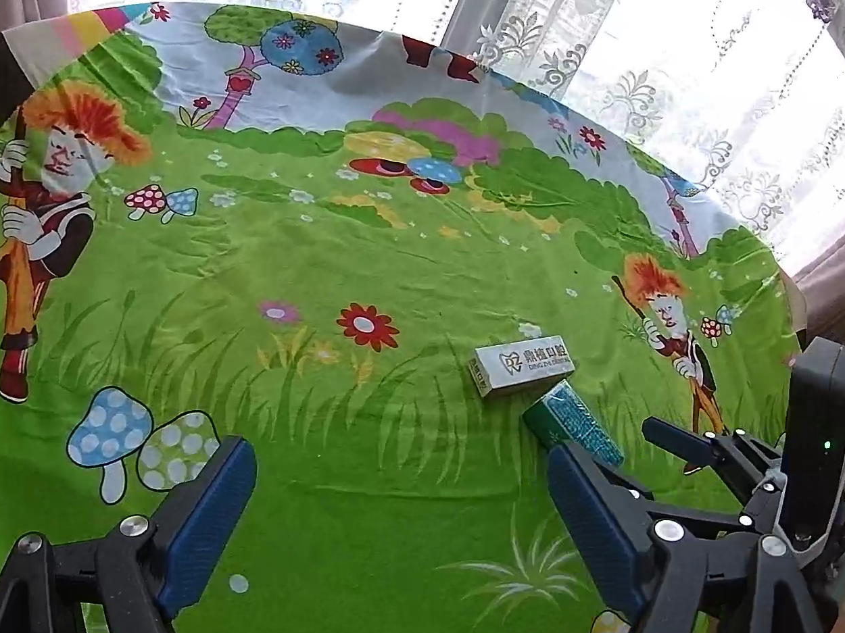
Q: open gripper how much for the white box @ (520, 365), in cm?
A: 3.0cm
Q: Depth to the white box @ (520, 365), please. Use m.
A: 0.267m
